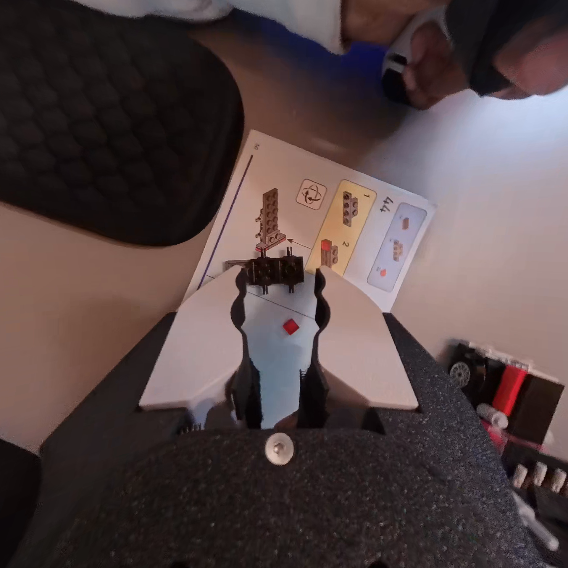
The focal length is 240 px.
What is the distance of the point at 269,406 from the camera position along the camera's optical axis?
155 millimetres

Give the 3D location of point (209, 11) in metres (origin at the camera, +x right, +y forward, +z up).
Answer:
(-0.043, 0.138, 0.158)

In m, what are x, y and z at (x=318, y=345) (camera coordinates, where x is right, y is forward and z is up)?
(0.012, 0.079, -0.020)

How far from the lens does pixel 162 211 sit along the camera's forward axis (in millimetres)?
137

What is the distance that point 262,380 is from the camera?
0.154 meters

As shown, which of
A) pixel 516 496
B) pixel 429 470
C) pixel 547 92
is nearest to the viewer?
pixel 429 470

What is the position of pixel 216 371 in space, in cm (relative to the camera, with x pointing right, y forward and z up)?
(-2.0, 7.0, -2.6)

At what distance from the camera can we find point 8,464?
14.8 centimetres

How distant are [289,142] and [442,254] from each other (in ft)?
0.398

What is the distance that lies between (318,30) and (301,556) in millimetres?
190

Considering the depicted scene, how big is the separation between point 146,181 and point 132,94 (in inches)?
1.93

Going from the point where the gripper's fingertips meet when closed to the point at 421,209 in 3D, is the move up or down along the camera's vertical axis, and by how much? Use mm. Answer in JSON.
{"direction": "up", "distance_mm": 40}

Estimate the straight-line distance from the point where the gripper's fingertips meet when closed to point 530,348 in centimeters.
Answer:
16.8

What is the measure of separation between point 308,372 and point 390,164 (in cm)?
14.1

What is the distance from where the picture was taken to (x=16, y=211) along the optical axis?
0.509 feet

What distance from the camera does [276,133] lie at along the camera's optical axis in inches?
6.00

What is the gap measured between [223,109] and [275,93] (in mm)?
39

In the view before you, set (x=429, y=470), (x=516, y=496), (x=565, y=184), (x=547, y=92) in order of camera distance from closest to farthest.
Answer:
(x=429, y=470), (x=547, y=92), (x=516, y=496), (x=565, y=184)

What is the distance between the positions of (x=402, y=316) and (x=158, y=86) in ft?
0.651

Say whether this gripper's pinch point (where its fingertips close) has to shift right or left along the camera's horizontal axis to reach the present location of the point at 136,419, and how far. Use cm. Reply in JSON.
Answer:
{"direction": "left", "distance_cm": 3.4}

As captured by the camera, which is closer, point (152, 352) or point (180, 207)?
point (152, 352)

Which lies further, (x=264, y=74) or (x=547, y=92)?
(x=264, y=74)

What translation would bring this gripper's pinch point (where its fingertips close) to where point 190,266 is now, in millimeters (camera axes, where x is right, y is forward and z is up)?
(-59, 10, 3)

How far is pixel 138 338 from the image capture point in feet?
0.512

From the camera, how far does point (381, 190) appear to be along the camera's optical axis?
15.2 centimetres

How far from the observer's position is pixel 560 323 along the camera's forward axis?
0.152 metres

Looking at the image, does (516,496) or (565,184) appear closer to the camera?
(516,496)
